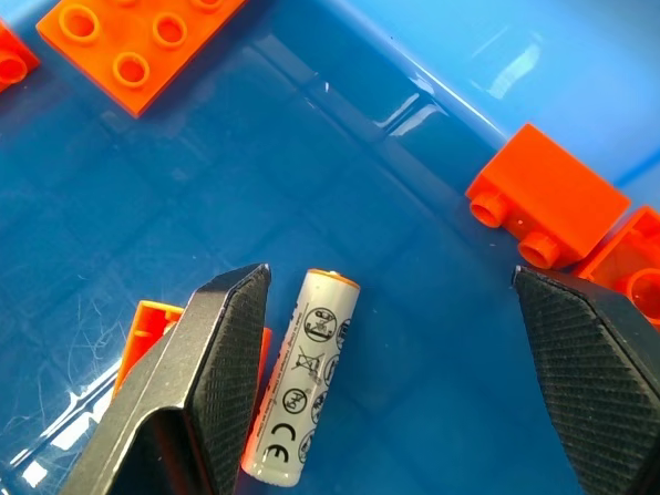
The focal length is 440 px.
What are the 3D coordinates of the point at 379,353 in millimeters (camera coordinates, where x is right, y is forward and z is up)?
(13, 112, -27)

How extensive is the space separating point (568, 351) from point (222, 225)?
0.09m

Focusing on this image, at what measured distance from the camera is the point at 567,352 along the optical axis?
79mm

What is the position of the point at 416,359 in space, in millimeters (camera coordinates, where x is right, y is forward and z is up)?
(22, 111, -28)

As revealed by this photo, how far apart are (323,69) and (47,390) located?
0.12 meters

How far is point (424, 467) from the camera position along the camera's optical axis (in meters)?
0.10

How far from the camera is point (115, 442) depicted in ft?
0.18

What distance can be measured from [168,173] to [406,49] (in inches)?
3.17

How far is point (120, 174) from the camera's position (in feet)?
0.41

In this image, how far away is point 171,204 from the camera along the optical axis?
0.12 metres

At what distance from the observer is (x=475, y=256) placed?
118 mm

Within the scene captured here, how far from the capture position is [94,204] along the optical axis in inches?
4.88

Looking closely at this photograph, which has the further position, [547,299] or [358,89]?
[358,89]

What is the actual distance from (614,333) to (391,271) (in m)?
0.06

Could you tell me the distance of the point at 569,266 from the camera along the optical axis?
102mm

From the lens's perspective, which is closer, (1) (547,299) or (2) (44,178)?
(1) (547,299)
